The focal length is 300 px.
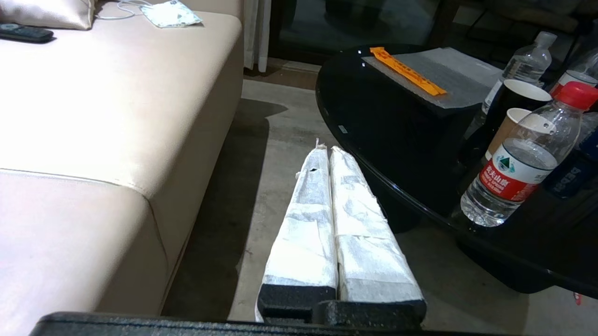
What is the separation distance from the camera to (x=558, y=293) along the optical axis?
89.7 cm

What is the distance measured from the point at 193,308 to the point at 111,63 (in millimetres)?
580

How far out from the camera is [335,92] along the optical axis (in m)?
0.703

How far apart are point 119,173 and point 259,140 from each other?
0.814 m

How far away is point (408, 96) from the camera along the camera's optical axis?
74.8 centimetres

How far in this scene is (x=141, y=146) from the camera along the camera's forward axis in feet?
1.555

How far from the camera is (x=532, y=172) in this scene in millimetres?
365

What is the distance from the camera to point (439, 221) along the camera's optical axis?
44.5cm

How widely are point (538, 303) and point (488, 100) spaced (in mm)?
612

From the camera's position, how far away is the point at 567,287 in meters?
0.402

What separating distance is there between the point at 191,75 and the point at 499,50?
1.899 metres

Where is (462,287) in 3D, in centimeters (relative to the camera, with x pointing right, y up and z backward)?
(46.9, -32.5, -86.1)

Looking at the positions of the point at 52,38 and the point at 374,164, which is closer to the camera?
the point at 374,164

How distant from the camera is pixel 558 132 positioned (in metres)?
0.338

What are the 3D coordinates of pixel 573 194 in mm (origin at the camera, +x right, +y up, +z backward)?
(496, -37, -542)

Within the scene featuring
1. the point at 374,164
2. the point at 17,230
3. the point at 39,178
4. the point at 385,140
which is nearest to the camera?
the point at 17,230

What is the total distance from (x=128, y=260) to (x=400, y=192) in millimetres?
394

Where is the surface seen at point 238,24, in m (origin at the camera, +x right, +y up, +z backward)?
(-0.190, 0.476, -0.953)

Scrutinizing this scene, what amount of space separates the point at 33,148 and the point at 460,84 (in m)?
0.959

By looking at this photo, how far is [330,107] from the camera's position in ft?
2.105

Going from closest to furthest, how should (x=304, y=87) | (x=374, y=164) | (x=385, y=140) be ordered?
(x=374, y=164), (x=385, y=140), (x=304, y=87)

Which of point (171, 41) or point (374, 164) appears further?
point (171, 41)

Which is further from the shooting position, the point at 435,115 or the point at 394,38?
the point at 394,38
